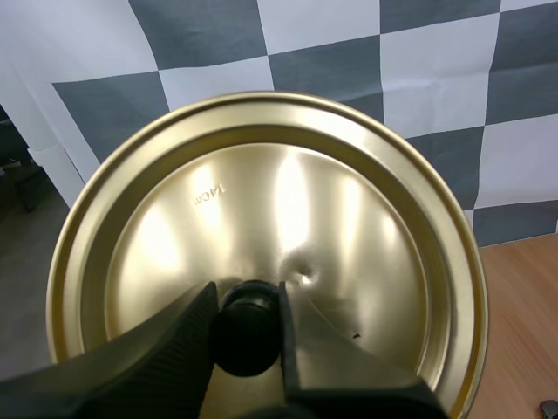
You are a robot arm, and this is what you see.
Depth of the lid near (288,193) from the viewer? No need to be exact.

Around 0.15 m

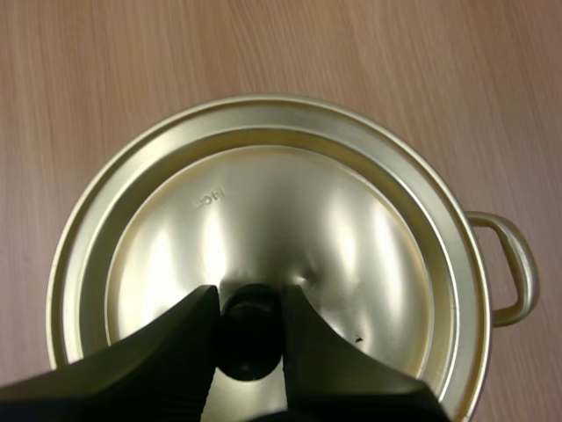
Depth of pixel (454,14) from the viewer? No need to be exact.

Around 0.26 m

